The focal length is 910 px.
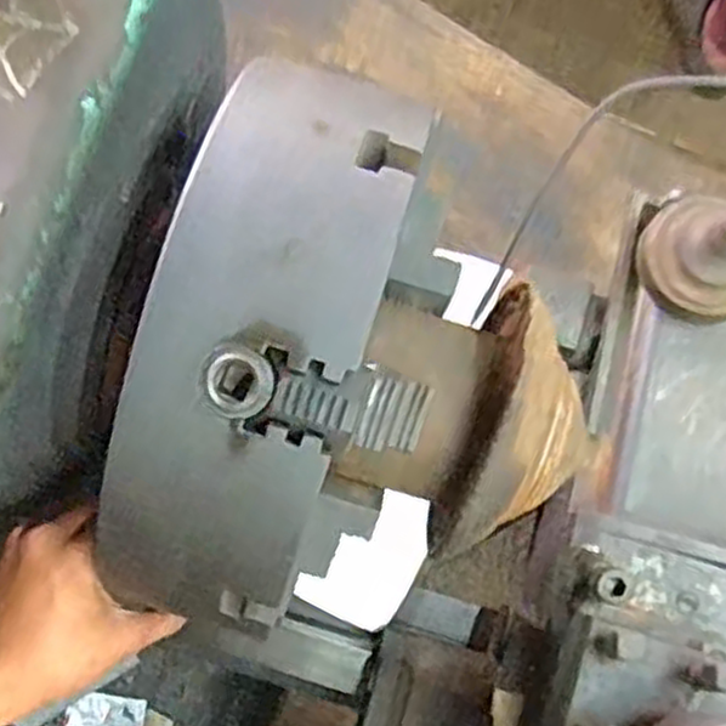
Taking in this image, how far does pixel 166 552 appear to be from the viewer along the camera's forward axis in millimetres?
393

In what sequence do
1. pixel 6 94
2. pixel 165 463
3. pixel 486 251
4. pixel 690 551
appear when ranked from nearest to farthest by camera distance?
1. pixel 165 463
2. pixel 6 94
3. pixel 690 551
4. pixel 486 251

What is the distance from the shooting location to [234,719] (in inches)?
37.13

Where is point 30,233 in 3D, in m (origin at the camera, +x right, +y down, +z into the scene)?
(-0.149, -0.057, 0.400)

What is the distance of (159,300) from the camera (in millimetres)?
364

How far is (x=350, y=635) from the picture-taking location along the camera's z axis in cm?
64.0

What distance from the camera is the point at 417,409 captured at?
437mm

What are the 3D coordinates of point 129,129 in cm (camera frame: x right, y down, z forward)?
(-11.9, -11.5, 45.9)

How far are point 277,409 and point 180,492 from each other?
56mm

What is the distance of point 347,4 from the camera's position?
1.324m

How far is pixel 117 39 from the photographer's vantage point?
0.438 m

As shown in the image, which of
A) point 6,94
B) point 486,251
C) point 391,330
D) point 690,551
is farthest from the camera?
point 486,251

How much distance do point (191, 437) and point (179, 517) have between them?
0.137 ft

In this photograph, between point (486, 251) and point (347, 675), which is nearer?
point (347, 675)

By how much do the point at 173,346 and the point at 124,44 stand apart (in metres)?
0.169

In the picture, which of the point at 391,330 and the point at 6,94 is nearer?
the point at 6,94

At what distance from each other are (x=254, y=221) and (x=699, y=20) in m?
1.614

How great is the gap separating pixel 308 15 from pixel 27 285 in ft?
3.371

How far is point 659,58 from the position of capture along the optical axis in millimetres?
1728

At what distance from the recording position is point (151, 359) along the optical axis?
36.3 cm

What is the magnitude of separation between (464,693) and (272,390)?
0.335m

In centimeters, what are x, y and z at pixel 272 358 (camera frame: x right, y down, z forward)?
(-3.8, -0.1, 36.9)

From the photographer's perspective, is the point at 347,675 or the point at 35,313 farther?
the point at 347,675
